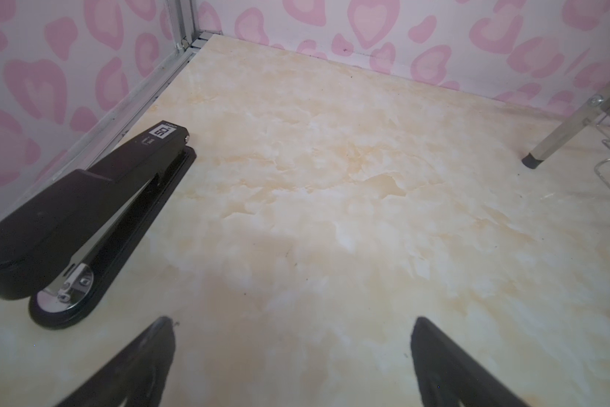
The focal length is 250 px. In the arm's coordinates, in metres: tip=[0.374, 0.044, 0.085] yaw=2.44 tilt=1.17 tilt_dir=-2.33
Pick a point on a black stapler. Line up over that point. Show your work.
Black stapler: at (75, 214)
Where the gripper would land: (271, 364)
Gap right in the image ≈ -0.112 m
Gap up in the image ≈ 0.056 m
Image right, in the arm's axes = (cos(yaw), sin(yaw)) = (cos(2.44), sin(2.44)) = (-0.764, 0.645)
Image up, in the arm's axes = (-sin(yaw), cos(yaw)) = (-0.645, -0.764)
Move = gap right × image right + gap up × image up = -0.112 × (-0.764, 0.645) + 0.056 × (-0.645, -0.764) = (0.049, -0.115) m
New position = tip + move = (0.374, 0.044) + (0.049, -0.115) = (0.423, -0.071) m
Length of the move = √(0.049² + (-0.115)²) = 0.125 m
Lined up already (within 0.02 m)? 0.125 ≥ 0.02, so no
